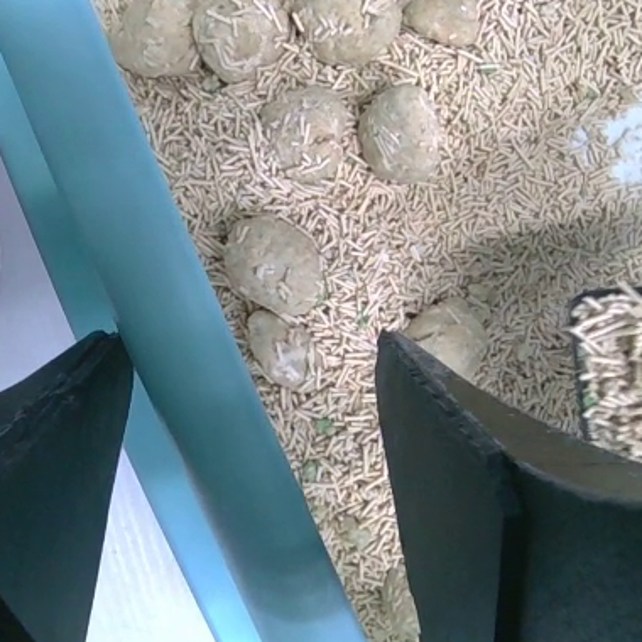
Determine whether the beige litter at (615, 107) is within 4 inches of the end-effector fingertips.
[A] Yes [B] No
[B]
